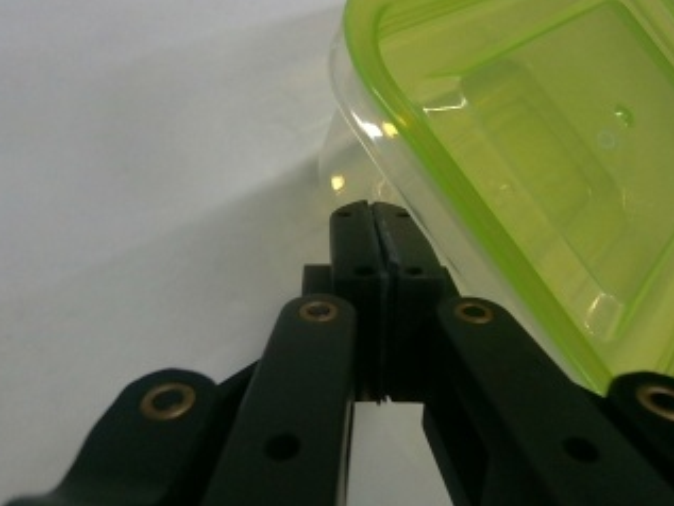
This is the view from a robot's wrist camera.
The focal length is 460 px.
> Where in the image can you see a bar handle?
Not found
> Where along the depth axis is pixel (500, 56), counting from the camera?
18.6 centimeters
